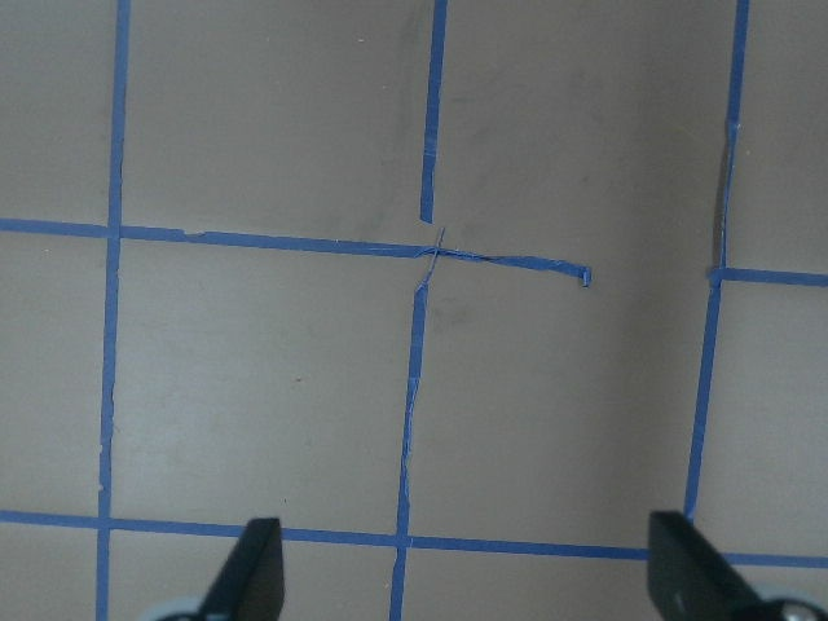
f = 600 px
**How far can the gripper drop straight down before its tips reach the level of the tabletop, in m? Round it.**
0.33

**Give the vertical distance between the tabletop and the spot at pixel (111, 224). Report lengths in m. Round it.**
0.00

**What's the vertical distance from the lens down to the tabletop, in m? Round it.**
0.48

